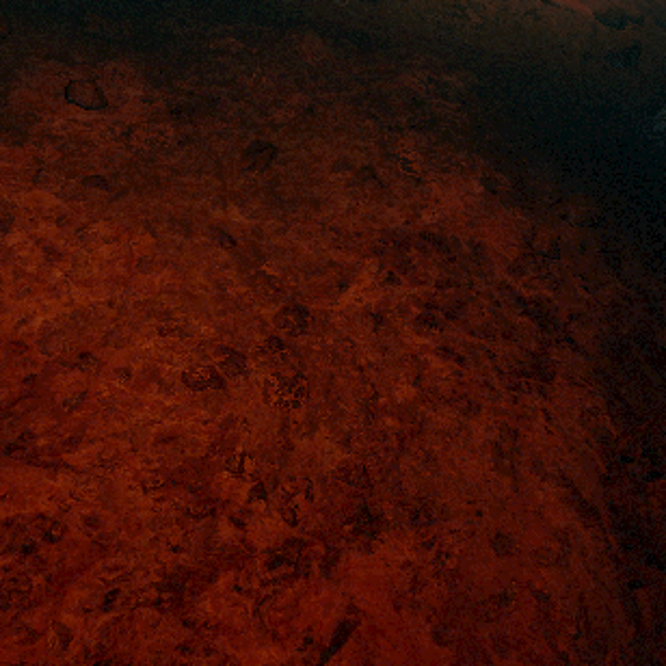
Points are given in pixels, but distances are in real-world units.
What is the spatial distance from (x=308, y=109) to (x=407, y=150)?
75cm

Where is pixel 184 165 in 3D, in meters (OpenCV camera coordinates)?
(-0.95, -1.04, 4.36)

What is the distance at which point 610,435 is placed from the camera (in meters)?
3.58

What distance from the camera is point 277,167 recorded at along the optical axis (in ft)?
14.7

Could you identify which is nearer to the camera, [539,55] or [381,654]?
[381,654]

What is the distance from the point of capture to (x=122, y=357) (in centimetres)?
329

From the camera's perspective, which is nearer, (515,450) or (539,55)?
(515,450)

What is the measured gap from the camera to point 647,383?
400 centimetres

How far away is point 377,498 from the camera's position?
10.2 feet

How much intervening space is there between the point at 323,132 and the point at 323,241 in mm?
972

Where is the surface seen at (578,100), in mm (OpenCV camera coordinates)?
(2011, -1922, 6322)

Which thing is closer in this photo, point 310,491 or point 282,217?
point 310,491

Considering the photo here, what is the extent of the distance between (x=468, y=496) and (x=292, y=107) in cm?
297

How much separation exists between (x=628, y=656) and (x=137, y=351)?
2523mm

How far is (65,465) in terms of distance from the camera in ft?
9.08

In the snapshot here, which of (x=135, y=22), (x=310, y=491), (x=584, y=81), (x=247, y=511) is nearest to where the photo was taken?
(x=247, y=511)

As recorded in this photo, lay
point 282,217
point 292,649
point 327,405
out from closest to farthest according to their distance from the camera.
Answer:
point 292,649
point 327,405
point 282,217

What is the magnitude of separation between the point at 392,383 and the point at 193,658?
1.69 metres

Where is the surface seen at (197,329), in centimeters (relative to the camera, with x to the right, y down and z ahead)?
(-70, -1, 347)

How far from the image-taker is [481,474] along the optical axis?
327cm

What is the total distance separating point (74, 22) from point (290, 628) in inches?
187

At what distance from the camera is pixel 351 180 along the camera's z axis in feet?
14.6

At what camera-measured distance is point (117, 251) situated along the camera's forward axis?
12.0ft
